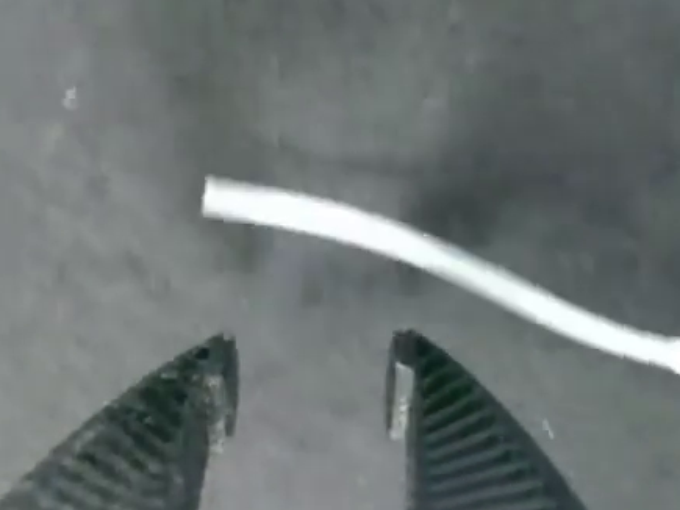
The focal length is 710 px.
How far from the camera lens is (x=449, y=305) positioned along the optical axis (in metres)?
0.14

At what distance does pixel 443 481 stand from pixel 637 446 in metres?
0.08

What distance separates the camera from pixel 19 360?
0.459 ft

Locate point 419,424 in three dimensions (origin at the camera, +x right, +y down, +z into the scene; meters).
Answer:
(0.012, 0.025, 0.106)

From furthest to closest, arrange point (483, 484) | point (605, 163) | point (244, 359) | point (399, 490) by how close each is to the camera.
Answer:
point (399, 490)
point (244, 359)
point (605, 163)
point (483, 484)

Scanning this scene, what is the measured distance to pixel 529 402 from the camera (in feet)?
0.50

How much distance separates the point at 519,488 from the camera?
94mm

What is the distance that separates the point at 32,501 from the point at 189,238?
0.05 meters

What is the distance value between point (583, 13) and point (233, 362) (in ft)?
0.27

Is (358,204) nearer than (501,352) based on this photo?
Yes

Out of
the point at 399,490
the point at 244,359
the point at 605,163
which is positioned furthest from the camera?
the point at 399,490

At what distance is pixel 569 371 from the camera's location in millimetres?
147

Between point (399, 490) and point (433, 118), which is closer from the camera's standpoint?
point (433, 118)

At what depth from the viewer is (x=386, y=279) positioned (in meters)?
0.13

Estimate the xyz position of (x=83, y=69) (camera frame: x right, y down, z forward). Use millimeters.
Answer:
(-39, -28, 106)

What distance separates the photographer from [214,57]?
106 mm

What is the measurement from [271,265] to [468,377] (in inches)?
1.56

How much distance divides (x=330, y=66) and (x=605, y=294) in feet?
0.22

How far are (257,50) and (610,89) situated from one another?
54 millimetres

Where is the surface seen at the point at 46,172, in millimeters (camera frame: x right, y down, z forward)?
(-49, -14, 116)

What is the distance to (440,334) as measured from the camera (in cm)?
14.0

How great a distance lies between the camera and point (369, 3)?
4.05 inches
